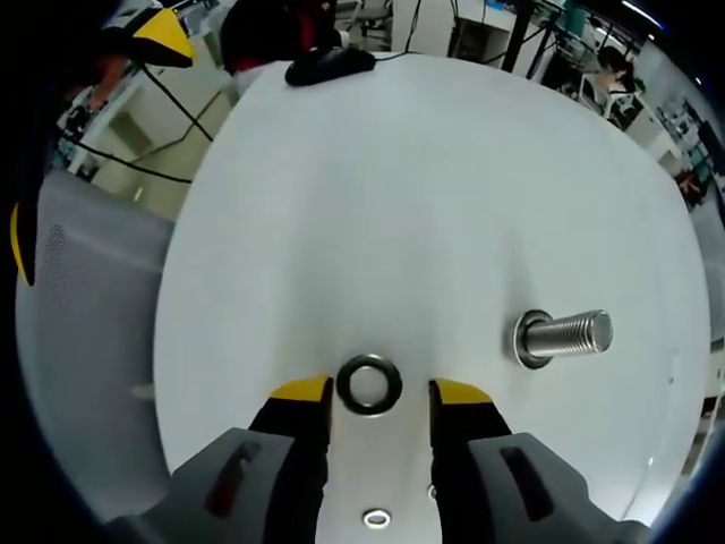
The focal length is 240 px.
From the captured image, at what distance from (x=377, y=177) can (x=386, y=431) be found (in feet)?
0.54

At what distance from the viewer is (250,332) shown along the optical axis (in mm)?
132

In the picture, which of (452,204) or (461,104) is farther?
(461,104)

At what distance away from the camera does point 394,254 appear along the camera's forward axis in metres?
0.14

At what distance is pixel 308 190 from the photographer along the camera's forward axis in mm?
159

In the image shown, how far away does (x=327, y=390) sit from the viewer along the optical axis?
0.295 ft

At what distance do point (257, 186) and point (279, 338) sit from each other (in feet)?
0.38

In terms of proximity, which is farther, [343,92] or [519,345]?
[343,92]

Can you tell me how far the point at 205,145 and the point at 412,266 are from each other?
165.3 cm

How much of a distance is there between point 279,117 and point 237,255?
5.91 inches

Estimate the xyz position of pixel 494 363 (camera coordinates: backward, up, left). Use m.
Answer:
(-0.123, -0.051, -0.074)

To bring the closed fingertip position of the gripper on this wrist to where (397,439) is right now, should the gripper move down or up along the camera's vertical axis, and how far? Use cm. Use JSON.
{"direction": "down", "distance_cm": 3.0}

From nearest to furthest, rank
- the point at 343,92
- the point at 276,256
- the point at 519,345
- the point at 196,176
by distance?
the point at 519,345 → the point at 276,256 → the point at 196,176 → the point at 343,92

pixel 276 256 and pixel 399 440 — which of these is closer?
pixel 399 440

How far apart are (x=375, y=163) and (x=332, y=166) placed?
0.03 m

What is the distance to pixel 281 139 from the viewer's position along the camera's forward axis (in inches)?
6.96

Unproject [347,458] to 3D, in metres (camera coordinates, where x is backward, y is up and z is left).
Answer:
(-0.110, -0.105, 0.014)

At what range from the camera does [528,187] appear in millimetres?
157

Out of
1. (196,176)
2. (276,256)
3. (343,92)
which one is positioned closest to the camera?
(276,256)

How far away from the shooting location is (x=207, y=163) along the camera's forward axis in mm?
176

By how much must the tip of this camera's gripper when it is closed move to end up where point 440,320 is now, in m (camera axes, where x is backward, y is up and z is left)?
(-0.006, 0.037, -0.036)

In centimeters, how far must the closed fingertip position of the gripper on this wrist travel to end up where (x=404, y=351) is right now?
2.6

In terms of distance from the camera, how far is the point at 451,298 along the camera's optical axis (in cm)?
13.5

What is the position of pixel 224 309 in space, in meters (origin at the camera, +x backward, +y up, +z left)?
(-0.137, -0.021, 0.096)

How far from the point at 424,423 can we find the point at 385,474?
0.134ft

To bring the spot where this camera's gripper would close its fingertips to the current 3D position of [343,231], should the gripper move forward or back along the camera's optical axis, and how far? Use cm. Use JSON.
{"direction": "forward", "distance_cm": 2.3}

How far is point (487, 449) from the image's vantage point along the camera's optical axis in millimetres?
50
